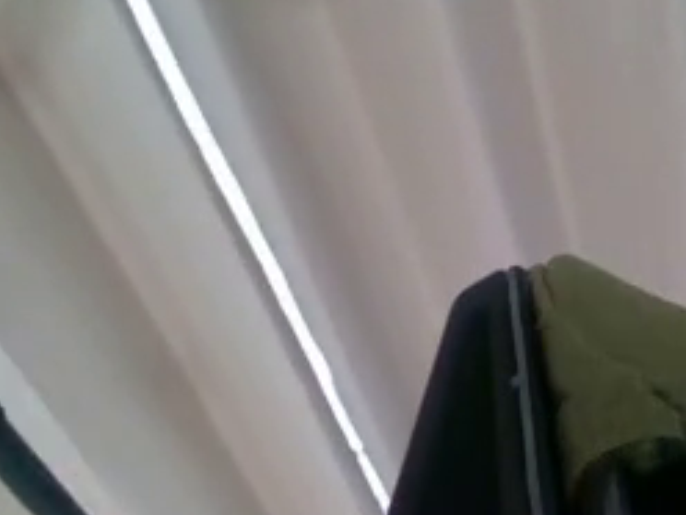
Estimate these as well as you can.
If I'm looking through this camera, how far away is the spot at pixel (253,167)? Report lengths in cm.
The spot at pixel (253,167) sits about 78.7 centimeters away.

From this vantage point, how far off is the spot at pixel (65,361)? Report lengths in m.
Roughly 0.836 meters from the viewpoint.

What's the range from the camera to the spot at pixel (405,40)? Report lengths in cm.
Maybe 75.2 centimeters.

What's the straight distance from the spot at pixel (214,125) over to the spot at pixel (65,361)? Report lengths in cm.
Looks like 25.8 centimeters.

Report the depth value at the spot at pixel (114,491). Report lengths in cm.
Close to 94.3 centimeters.

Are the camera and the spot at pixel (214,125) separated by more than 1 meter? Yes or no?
no

